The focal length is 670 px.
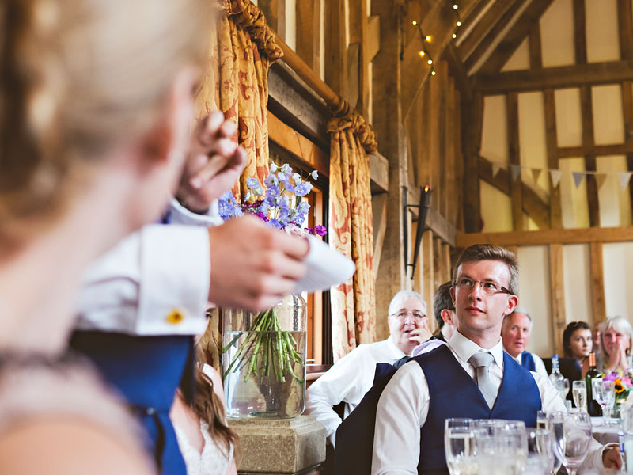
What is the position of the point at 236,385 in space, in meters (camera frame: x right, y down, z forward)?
(-0.24, 0.45, 2.01)

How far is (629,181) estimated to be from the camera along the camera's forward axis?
858 cm

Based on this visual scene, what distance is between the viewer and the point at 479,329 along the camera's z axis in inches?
87.5

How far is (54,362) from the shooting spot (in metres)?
0.29

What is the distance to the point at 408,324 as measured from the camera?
377 cm

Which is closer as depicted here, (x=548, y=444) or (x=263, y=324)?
(x=548, y=444)

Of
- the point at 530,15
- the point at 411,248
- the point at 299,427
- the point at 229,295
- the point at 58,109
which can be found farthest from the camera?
the point at 530,15

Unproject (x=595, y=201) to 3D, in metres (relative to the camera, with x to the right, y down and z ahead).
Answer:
(3.59, -0.46, 8.65)

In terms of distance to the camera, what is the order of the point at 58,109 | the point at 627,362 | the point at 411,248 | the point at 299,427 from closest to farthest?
1. the point at 58,109
2. the point at 299,427
3. the point at 627,362
4. the point at 411,248

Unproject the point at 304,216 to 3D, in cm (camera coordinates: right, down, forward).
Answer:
(-4, -7, 212)

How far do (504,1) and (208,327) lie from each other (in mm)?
7259

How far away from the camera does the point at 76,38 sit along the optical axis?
27cm

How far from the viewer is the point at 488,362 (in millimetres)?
2104

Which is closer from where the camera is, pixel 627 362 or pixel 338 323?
pixel 338 323

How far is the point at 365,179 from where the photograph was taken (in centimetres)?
470

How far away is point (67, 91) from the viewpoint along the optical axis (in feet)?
0.88

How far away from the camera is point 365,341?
14.8 feet

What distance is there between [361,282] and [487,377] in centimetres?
243

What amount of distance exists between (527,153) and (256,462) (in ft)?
26.2

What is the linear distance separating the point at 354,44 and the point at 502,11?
3.99m

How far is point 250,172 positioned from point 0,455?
8.40 feet

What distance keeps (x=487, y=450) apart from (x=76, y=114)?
3.15 ft

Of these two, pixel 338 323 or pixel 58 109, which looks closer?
pixel 58 109
